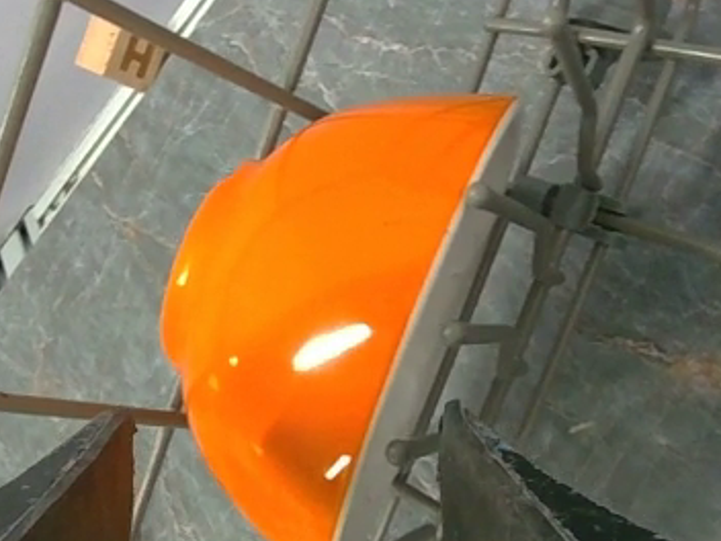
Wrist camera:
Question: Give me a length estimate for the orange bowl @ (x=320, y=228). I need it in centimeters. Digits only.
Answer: 8.9

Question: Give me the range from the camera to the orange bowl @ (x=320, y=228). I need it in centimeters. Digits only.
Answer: 16.7

